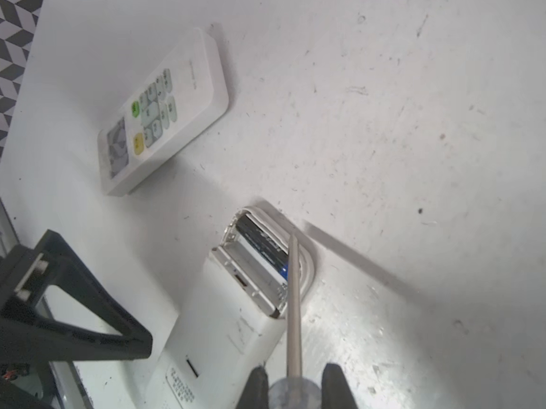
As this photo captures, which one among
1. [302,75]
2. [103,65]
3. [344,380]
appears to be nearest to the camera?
[344,380]

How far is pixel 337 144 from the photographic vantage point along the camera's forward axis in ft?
0.476

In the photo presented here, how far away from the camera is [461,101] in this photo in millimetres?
115

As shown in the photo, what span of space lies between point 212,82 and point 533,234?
0.164 meters

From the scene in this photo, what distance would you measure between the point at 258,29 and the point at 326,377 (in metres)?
0.177

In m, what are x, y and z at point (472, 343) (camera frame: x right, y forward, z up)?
(0.068, 0.105, -0.044)

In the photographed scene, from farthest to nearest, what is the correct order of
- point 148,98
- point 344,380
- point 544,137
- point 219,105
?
point 148,98, point 219,105, point 544,137, point 344,380

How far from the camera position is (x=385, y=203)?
128mm

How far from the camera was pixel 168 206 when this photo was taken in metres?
0.222

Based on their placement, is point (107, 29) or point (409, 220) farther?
point (107, 29)

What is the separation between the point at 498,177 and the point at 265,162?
4.09 inches

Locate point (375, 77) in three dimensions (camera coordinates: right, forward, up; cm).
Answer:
(4.6, 13.8, 5.2)

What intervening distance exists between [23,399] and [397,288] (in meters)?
0.228

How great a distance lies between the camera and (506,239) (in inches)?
4.00

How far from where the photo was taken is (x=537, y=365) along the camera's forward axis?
0.093 metres

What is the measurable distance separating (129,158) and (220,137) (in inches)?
3.11

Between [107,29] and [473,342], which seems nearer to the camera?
[473,342]

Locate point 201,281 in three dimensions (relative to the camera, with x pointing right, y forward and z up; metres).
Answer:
(-0.037, 0.171, -0.039)

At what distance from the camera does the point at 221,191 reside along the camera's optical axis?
190mm

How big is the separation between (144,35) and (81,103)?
0.119 m

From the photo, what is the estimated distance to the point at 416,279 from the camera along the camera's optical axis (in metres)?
0.118

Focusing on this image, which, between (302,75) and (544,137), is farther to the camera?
(302,75)

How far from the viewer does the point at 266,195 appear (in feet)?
0.552
